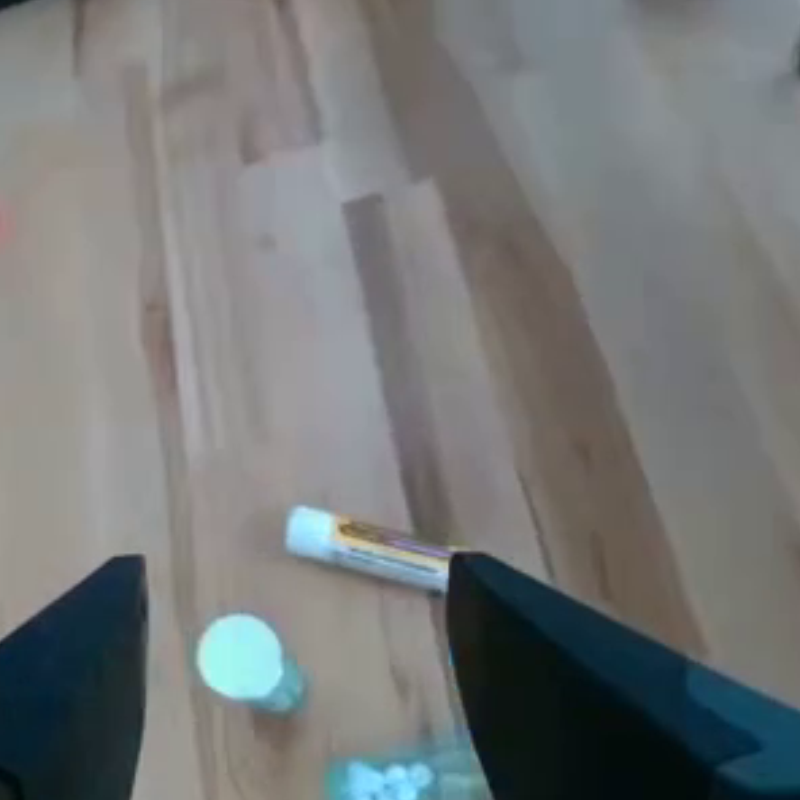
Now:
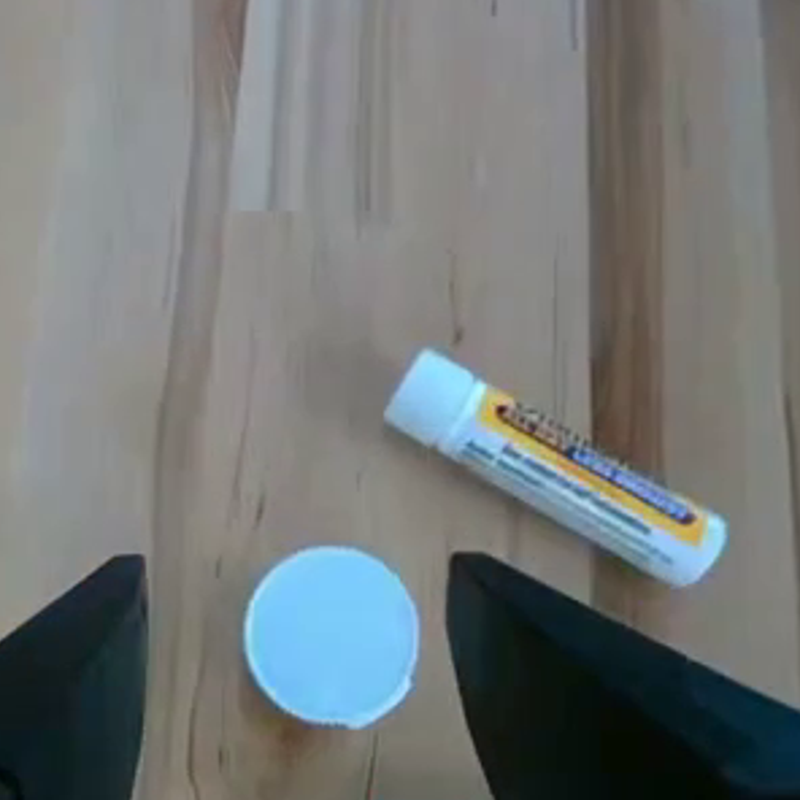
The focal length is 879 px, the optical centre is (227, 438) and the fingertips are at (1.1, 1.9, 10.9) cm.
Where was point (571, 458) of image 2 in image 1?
[387, 544]
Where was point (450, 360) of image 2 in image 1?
[313, 508]
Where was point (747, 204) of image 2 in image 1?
[472, 371]
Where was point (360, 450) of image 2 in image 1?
[282, 567]
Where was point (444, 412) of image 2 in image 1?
[314, 536]
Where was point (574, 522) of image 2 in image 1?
[406, 580]
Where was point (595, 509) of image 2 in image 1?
[408, 568]
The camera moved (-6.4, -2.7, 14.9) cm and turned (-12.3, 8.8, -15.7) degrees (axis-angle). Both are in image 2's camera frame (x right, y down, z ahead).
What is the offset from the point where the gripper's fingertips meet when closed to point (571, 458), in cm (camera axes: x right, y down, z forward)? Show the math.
In image 1: (387, 544)
Lens distortion: small
Without the rotation = (387, 544) rotated by (12.3, -8.8, 15.7) degrees = (243, 377)
Parallax in x = 243 − 571 = -328 px
Pixels from centre = 243 − 227 = 16 px
Depth = (focal length × move right − pixels from centre × move ahead) ÷ parallax = (879 × (-6.4) − 16 × 14.9) ÷ (-328) = (-5625.6 − 238.4) ÷ (-328) = -5864 ÷ (-328) = 17.9 cm
Right of the camera = (x − centre x) × depth ÷ focal length = (571 − 227) × 17.9 ÷ 879 = 7.0 cm
Down from the camera = (y − centre y) × depth ÷ focal length = (458 − 438) × 17.9 ÷ 879 = 0.4 cm
Offset = (right, down, depth) − fingertips = (7.0, 0.4, 17.9) − (1.1, 1.9, 10.9) = (5.9, -1.5, 7.0) cm
Between the fingers? no
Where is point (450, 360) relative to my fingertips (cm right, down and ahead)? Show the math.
In image 1: (313, 508)
Lens distortion: small
Without the rotation = (313, 508) rotated by (12.3, -8.8, 15.7) degrees = (183, 323)
Parallax in x = 183 − 450 = -267 px
Pixels from centre = 183 − 227 = -44 px
Depth = (focal length × move right − pixels from centre × move ahead) ÷ parallax = (879 × (-6.4) − (-44) × 14.9) ÷ (-267) = (-5625.6 − (-655.6)) ÷ (-267) = -4970 ÷ (-267) = 18.6 cm
Right of the camera = (x − centre x) × depth ÷ focal length = (450 − 227) × 18.6 ÷ 879 = 4.7 cm
Down from the camera = (y − centre y) × depth ÷ focal length = (360 − 438) × 18.6 ÷ 879 = -1.7 cm
Offset = (right, down, depth) − fingertips = (4.7, -1.7, 18.6) − (1.1, 1.9, 10.9) = (3.6, -3.6, 7.7) cm
Between the fingers? no
